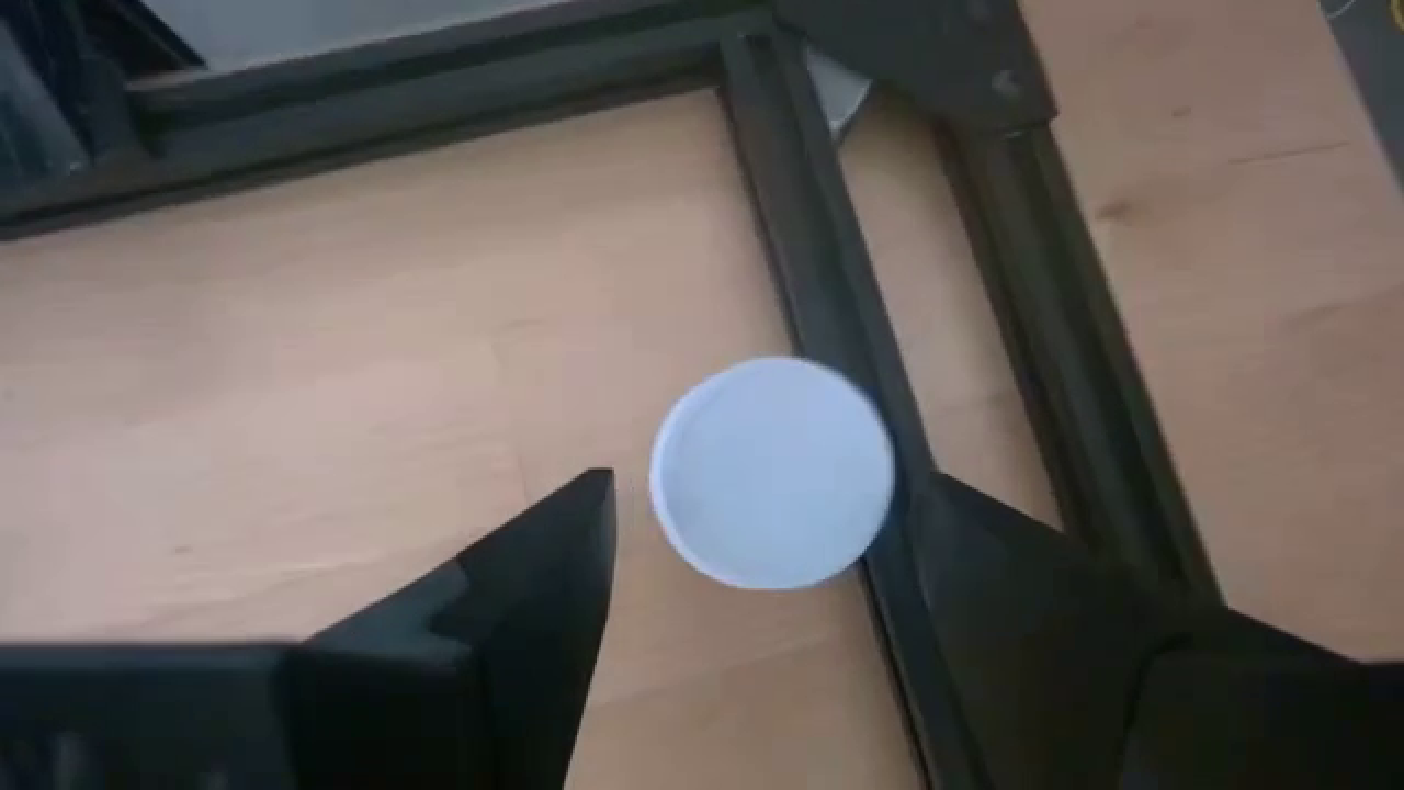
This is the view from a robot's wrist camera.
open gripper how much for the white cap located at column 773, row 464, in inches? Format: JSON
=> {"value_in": 1.4}
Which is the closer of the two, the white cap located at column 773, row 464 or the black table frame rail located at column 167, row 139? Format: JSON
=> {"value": "white cap"}
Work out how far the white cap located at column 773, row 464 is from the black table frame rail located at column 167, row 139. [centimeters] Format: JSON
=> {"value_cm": 16.8}
